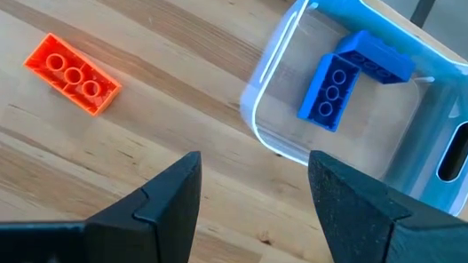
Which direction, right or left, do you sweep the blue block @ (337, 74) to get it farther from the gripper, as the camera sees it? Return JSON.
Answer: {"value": "right"}
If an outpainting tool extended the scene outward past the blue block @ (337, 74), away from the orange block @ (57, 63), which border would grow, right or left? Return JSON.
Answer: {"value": "right"}
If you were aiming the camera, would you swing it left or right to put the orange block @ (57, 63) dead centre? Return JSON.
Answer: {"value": "left"}
